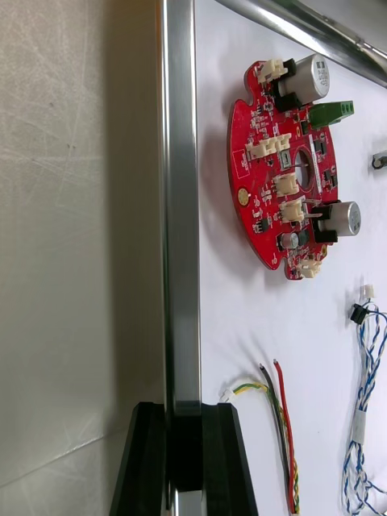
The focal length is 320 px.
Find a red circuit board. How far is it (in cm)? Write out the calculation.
Position in the image: (279, 161)
Opposite edges: (285, 61), (300, 279)
Size in pixels = √((300 - 285)² + (279 - 61)²) = 219 px
Physical size ≈ 10.0 cm
Depth = focal length × physical size / size in pixels = 320 × 10.0 / 219 = 14.6 cm
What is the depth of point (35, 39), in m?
0.089
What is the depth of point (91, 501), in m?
0.108
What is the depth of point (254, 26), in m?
0.138
